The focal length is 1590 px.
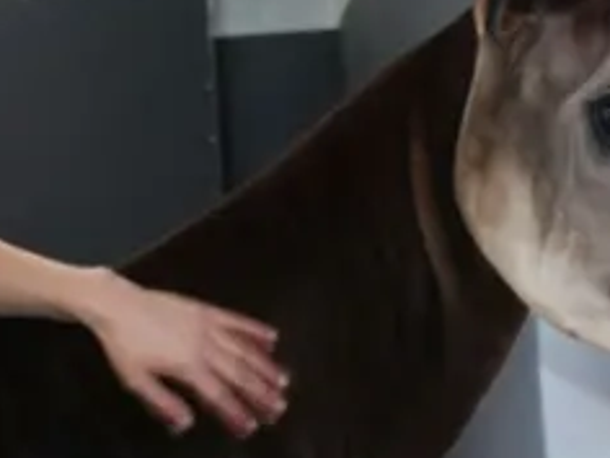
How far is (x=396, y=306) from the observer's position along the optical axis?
1310 millimetres

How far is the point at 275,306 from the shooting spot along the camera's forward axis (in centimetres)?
130

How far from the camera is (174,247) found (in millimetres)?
1346

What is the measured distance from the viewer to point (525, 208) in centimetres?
123

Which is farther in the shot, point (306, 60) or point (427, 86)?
point (306, 60)

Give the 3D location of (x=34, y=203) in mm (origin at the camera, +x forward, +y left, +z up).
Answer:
(3313, 565, 54)

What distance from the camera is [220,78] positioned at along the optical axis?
140 inches

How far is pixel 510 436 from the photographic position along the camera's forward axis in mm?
2077

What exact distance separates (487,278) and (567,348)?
1.74ft

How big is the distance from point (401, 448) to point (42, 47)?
217 centimetres

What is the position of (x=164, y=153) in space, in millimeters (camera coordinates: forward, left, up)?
(3323, 295, 157)

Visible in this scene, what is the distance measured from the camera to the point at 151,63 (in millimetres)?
3332

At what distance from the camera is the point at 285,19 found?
3.57 m

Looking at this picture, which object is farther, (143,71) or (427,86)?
(143,71)

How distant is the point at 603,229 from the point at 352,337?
0.24 metres

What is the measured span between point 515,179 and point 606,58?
0.11m

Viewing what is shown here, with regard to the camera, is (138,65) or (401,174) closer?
(401,174)

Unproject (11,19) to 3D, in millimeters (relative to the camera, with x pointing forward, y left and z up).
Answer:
(3338, 618, 441)

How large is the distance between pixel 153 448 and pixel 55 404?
0.28 ft

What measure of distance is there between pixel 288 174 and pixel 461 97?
160 mm

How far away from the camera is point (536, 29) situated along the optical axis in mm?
1248
